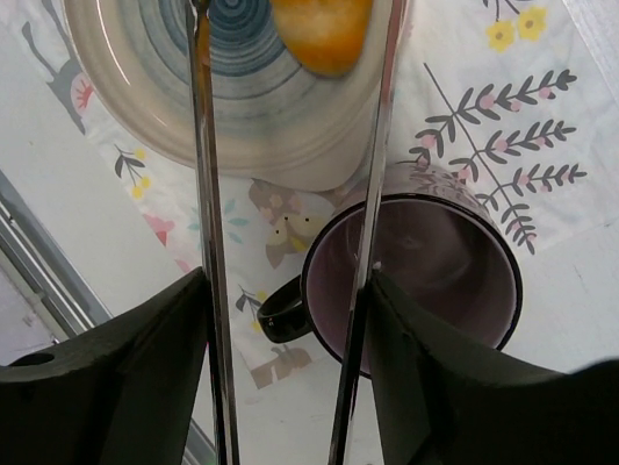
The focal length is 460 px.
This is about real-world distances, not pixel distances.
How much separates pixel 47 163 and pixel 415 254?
0.250 m

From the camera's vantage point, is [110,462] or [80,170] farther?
[80,170]

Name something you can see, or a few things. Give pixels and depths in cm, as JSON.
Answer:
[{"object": "plate", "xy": [132, 47], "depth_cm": 25.7}, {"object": "mug", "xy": [434, 279], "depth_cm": 24.7}]

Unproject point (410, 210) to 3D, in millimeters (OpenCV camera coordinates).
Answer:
(54, -11, 242)

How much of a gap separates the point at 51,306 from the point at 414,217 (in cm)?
28.2

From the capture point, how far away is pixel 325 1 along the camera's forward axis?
19.8 centimetres

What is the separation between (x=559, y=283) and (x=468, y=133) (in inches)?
3.98

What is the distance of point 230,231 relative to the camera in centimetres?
29.1

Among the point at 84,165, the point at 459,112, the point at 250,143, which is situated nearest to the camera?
the point at 459,112

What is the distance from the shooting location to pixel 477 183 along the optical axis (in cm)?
24.9

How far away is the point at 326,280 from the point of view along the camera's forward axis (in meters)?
0.212

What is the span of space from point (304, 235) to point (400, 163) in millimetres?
72

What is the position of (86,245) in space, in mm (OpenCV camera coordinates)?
(-159, 10, 321)

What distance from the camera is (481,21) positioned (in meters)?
0.223

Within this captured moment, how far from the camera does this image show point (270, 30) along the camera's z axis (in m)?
0.238

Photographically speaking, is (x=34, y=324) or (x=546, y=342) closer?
(x=546, y=342)

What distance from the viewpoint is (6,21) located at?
27.6cm

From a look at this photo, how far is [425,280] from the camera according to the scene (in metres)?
0.250
